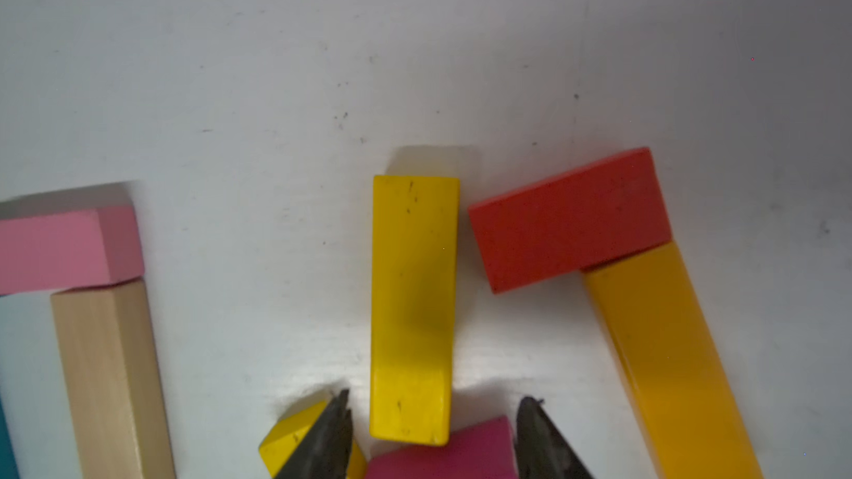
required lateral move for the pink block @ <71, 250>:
left
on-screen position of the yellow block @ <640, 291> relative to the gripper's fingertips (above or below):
above
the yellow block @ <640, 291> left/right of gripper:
right
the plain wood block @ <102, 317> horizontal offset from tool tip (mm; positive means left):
134
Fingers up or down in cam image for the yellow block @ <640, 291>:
up
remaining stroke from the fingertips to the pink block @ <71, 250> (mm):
55
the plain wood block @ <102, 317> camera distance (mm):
141
